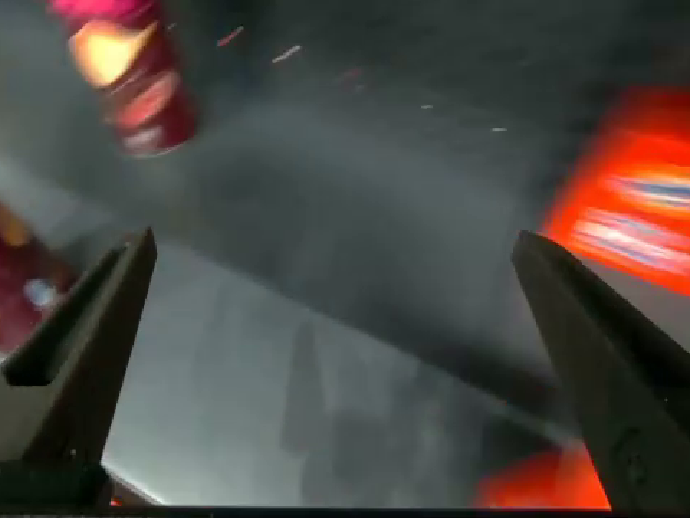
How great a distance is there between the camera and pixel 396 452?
0.26 meters

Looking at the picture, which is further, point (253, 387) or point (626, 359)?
point (253, 387)

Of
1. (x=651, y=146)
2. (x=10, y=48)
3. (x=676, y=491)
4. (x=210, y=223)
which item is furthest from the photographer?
(x=10, y=48)

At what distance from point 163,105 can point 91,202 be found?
0.09 meters

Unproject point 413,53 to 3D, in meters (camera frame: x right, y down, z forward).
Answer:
(0.051, -0.156, 0.361)

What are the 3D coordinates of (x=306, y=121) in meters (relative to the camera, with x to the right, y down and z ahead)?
(-0.031, -0.112, 0.380)

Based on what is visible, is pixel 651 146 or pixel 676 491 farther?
pixel 651 146

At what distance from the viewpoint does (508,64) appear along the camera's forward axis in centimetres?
34.2

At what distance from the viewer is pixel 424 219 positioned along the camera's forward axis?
339 millimetres

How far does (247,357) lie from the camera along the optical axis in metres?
0.28

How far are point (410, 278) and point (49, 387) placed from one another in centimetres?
26.1

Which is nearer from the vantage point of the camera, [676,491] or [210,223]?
[676,491]

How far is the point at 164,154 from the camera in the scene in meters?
0.36

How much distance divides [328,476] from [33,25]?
1.631ft

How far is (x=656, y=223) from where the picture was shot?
288 mm

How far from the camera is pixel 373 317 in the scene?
0.30 metres

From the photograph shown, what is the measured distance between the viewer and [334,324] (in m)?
0.29

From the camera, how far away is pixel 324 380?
0.28 metres

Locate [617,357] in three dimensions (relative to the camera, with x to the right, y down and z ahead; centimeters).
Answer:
(4.7, 1.7, 8.6)

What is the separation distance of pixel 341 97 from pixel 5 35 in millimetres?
346

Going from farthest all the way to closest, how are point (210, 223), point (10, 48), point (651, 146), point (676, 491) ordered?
point (10, 48), point (210, 223), point (651, 146), point (676, 491)

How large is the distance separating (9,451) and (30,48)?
49.7cm

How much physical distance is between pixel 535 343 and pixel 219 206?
0.23 metres
